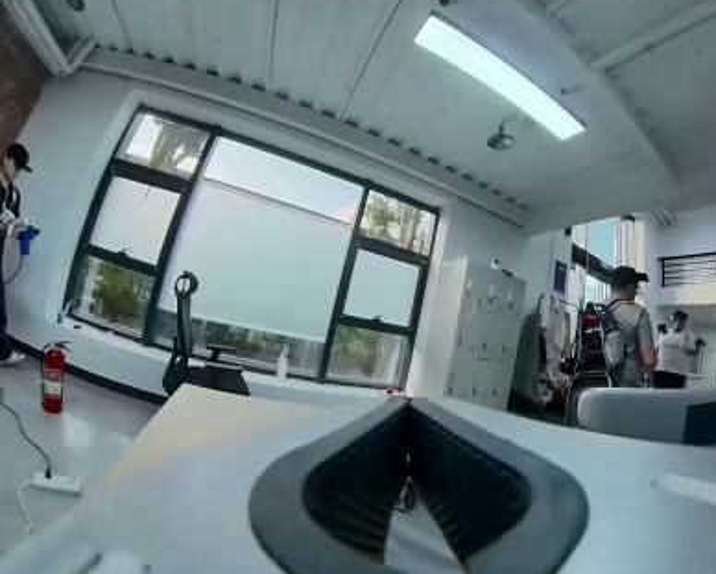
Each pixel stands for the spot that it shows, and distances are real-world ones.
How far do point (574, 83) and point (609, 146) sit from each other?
759 mm

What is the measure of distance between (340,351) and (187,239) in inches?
70.78

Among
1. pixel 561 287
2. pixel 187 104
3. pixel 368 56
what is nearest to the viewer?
pixel 368 56

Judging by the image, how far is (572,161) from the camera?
1880 mm

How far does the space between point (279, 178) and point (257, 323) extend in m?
1.422

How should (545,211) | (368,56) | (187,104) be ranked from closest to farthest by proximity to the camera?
(368,56) < (187,104) < (545,211)

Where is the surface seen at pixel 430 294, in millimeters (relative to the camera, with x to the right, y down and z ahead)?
(759, 83, 2836)

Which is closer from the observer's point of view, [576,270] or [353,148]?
[353,148]

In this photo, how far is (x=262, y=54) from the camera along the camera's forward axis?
5.639 feet

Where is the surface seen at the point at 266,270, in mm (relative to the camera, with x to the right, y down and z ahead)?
(-861, -149, 2603)

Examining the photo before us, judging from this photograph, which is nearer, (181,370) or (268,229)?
(181,370)

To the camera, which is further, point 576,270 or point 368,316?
point 576,270

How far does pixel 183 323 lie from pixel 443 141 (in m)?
2.526

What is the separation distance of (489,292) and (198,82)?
3.293 metres

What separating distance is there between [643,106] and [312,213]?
2900mm

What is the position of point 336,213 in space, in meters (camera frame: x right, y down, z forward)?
(-0.226, -0.751, 2.786)

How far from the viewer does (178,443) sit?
1.963 ft

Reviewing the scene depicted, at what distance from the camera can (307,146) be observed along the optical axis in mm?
2446

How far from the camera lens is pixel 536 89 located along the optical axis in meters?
1.057

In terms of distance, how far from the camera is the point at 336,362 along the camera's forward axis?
2773 mm

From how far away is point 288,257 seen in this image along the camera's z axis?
2660 millimetres

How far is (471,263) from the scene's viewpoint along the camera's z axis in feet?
7.730

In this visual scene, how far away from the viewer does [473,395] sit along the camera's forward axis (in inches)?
91.89
